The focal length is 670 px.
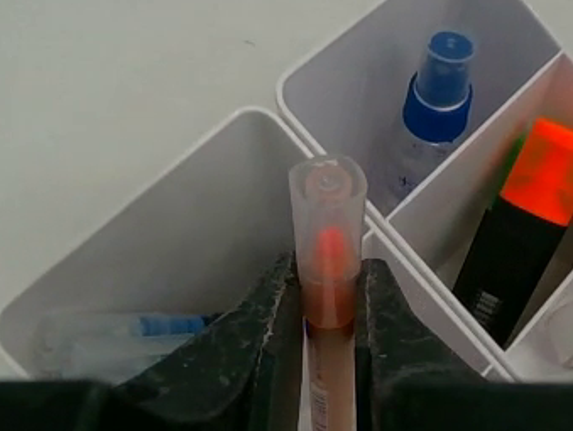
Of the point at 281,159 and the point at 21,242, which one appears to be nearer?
the point at 281,159

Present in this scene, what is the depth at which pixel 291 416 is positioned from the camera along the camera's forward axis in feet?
0.366

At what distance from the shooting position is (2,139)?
366 millimetres

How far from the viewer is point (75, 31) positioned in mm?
397

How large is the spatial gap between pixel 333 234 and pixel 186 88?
266 millimetres

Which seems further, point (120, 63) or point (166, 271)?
point (120, 63)

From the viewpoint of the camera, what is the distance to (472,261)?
25.1cm

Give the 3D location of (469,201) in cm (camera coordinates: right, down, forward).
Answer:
(7.0, -0.5, 24.9)

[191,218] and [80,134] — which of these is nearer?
[191,218]

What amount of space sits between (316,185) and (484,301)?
0.150 meters

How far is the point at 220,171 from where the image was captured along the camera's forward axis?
0.657 ft

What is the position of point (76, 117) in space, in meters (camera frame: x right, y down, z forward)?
(-0.111, -0.053, 0.368)

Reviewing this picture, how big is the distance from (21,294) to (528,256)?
165mm

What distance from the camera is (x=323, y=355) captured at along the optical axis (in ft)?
0.458

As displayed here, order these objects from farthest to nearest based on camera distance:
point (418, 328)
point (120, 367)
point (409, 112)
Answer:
1. point (409, 112)
2. point (120, 367)
3. point (418, 328)

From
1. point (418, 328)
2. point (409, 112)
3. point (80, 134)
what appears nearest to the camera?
point (418, 328)

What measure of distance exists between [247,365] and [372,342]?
0.061ft

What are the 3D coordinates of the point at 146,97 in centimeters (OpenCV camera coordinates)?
(-7.6, -6.5, 37.0)

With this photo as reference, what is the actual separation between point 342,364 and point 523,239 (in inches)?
4.74

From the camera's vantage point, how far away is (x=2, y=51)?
1.295 feet

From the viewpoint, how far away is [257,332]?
0.331 feet

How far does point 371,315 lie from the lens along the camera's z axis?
0.106 metres

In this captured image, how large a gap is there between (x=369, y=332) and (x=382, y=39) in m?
0.139
